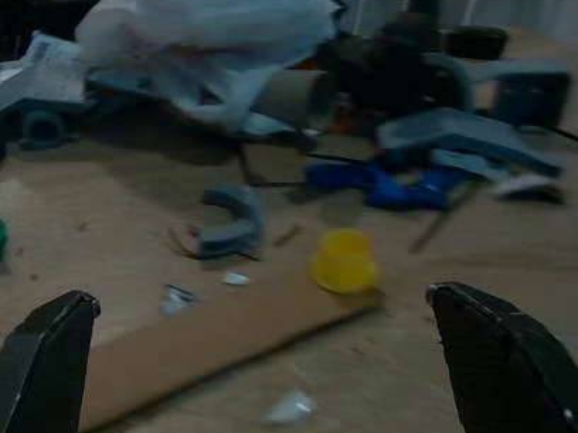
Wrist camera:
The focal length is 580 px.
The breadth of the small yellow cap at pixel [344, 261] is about 3.2 centimeters.
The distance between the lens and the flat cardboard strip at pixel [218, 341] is 24.3 centimeters.
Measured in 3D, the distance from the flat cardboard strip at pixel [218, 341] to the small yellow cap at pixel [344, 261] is 8.0 centimeters.
